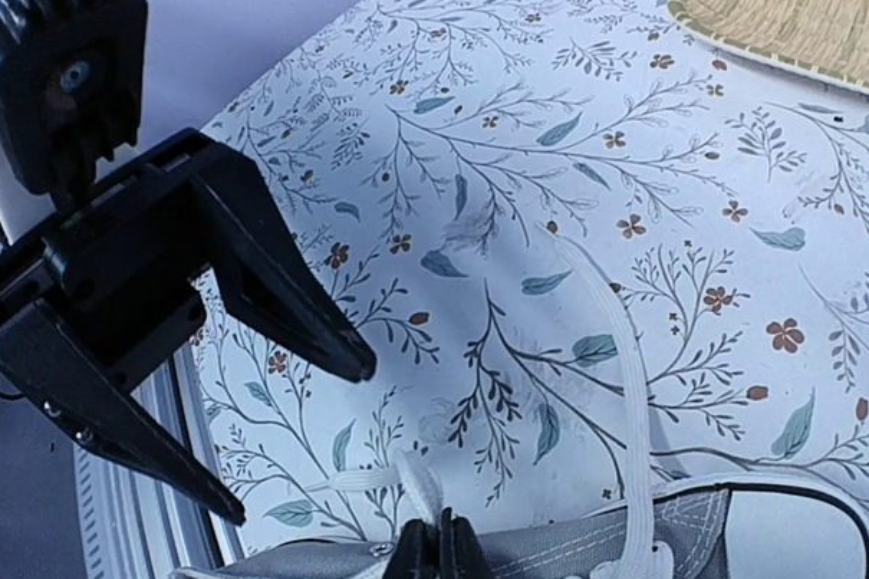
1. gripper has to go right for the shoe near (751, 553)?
Yes.
